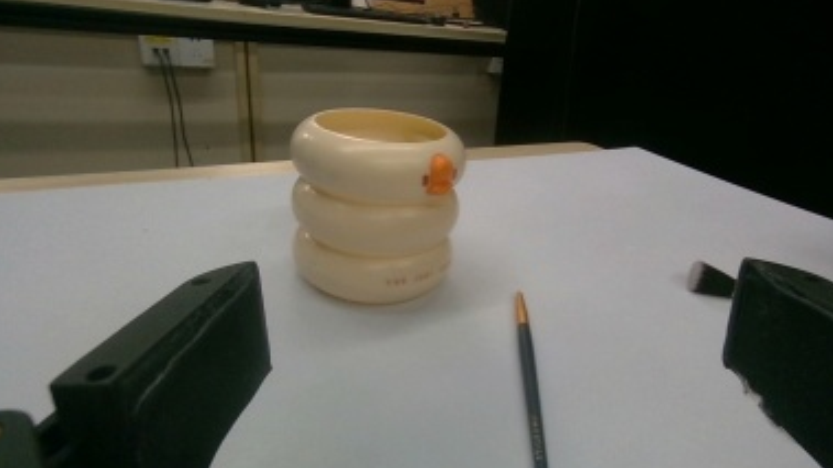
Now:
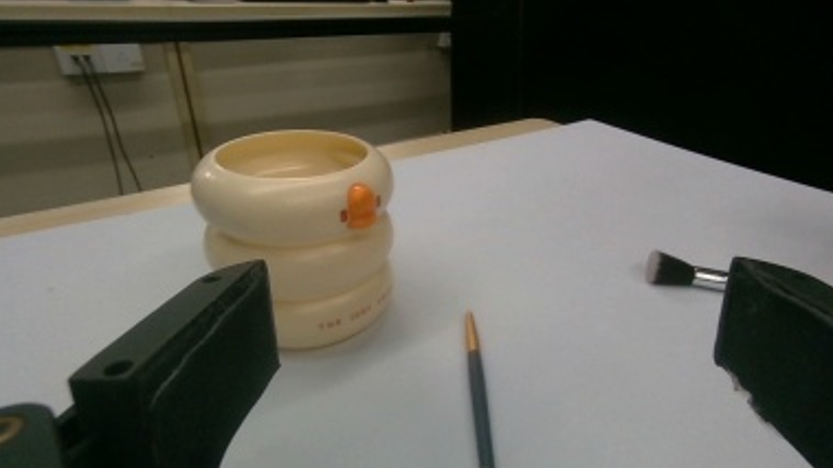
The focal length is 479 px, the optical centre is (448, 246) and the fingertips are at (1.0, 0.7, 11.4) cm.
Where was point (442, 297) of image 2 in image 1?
[495, 279]
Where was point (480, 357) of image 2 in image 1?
[529, 330]
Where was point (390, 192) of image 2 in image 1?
[461, 172]
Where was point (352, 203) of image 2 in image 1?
[434, 170]
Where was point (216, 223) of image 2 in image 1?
[309, 175]
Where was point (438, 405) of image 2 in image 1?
[489, 364]
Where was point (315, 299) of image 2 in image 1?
[385, 257]
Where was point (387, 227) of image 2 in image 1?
[455, 205]
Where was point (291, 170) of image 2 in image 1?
[378, 138]
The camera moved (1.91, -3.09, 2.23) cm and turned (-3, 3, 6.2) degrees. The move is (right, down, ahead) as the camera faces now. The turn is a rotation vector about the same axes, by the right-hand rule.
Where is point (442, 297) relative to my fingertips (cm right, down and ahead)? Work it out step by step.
Same point in image 1: (495, 279)
Lens distortion: small
Without the rotation = (495, 279) rotated by (3, -3, -6.2) degrees = (472, 250)
Parallax in y = 250 − 297 = -47 px
Pixels from centre = 250 − 246 = 4 px
Depth = (focal length × move down − pixels from centre × move ahead) / parallax = (479 × (-3.09) − 4 × 2.23) / (-47) = (-1480.11 − 8.92) / (-47) = -1489.03 / (-47) = 31.7 cm
Right of the camera = (x − centre x) × depth / focal length = (442 − 448) × 31.7 / 479 = -0.4 cm
Down from the camera = (y − centre y) × depth / focal length = (297 − 246) × 31.7 / 479 = 3.4 cm
From the fingertips = (right, down, depth) − fingertips = (-0.4, 3.4, 31.7) − (1.0, 0.7, 11.4) = (-1.4, 2.7, 20.3) cm
Between the fingers? no
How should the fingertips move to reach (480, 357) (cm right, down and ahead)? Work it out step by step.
Same point in image 1: (529, 330)
Lens distortion: small
Without the rotation = (529, 330) rotated by (3, -3, -6.2) degrees = (510, 296)
Parallax in y = 296 − 357 = -61 px
Pixels from centre = 296 − 246 = 50 px
Depth = (focal length × move down − pixels from centre × move ahead) / parallax = (479 × (-3.09) − 50 × 2.23) / (-61) = (-1480.11 − 111.5) / (-61) = -1591.61 / (-61) = 26.1 cm
Right of the camera = (x − centre x) × depth / focal length = (480 − 448) × 26.1 / 479 = 1.7 cm
Down from the camera = (y − centre y) × depth / focal length = (357 − 246) × 26.1 / 479 = 6.0 cm
From the fingertips = (right, down, depth) − fingertips = (1.7, 6.0, 26.1) − (1.0, 0.7, 11.4) = (0.7, 5.3, 14.7) cm
Between the fingers? no
